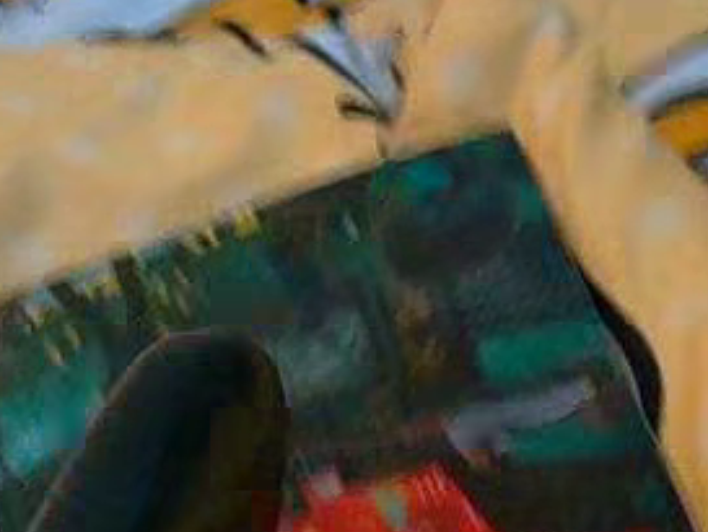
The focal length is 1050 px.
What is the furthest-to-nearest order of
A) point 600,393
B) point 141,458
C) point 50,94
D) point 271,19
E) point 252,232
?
point 271,19, point 50,94, point 252,232, point 600,393, point 141,458

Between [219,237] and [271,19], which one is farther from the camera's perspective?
[271,19]

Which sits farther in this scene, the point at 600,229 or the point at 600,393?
the point at 600,229

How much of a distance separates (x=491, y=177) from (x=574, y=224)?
0.027 metres

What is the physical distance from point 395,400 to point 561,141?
2.89 inches

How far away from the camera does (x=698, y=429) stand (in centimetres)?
16.4

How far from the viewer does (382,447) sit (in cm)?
18.6

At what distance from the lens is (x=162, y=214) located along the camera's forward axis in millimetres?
269

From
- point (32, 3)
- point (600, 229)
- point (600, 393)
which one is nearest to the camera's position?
point (600, 393)

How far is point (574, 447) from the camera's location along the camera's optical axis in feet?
0.559

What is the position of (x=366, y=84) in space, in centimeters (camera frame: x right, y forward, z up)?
(0.4, 28.9, 4.8)

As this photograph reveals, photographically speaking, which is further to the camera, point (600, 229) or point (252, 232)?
point (252, 232)

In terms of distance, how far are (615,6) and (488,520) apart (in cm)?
22.8

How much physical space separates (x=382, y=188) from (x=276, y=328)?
4.3cm

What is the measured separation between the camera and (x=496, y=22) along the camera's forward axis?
0.255 meters

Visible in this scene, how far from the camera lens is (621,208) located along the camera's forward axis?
0.208 m

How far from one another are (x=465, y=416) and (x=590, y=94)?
8.9cm

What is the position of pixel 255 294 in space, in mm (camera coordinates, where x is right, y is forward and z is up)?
(-20, 229, -7)

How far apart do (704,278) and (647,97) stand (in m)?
0.110

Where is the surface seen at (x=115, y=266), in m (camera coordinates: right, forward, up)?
(-0.054, 0.255, -0.001)

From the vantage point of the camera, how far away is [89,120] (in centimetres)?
31.2

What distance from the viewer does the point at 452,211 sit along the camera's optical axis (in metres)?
0.227

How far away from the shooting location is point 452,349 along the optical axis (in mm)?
197
